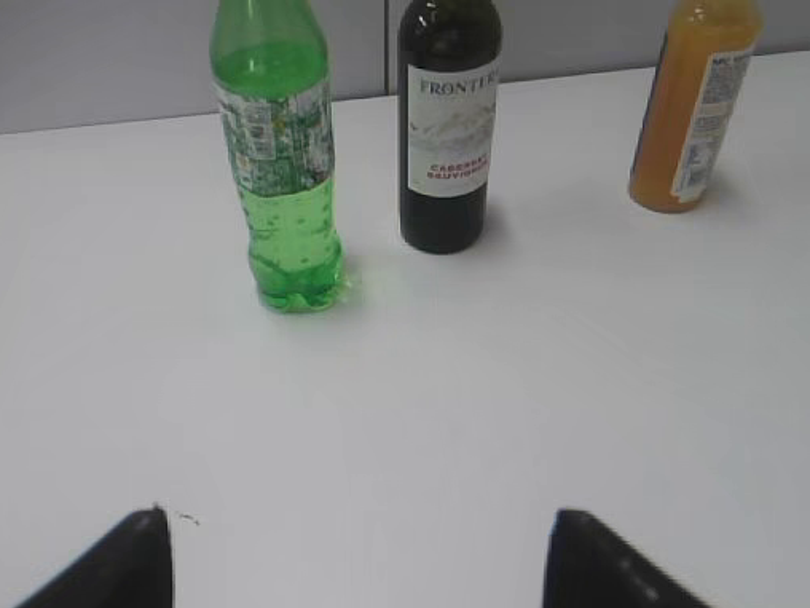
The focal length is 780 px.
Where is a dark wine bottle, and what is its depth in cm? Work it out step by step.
Pixel: (445, 126)
Endpoints: (397, 127), (493, 127)
Apparent span = 493 - 397 = 96 px
Physical span ≈ 5.8 cm
Depth = focal length · physical span / apparent span = 780 · 5.8 / 96 = 47.1 cm
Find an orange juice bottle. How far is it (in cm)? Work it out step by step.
Pixel: (692, 102)
Endpoints: (651, 88), (730, 114)
Apparent span = √((730 - 651)² + (114 - 88)²) = 83 px
Physical span ≈ 5.1 cm
Depth = focal length · physical span / apparent span = 780 · 5.1 / 83 = 47.9 cm
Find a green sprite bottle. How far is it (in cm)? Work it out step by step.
Pixel: (278, 152)
Endpoints: (229, 159), (333, 151)
Apparent span = √((333 - 229)² + (159 - 151)²) = 104 px
Physical span ≈ 5.9 cm
Depth = focal length · physical span / apparent span = 780 · 5.9 / 104 = 44.2 cm
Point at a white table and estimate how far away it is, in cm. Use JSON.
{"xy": [354, 431], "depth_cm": 44.3}
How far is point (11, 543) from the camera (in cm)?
40.2
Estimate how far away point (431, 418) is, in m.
0.447
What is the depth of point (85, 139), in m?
0.670
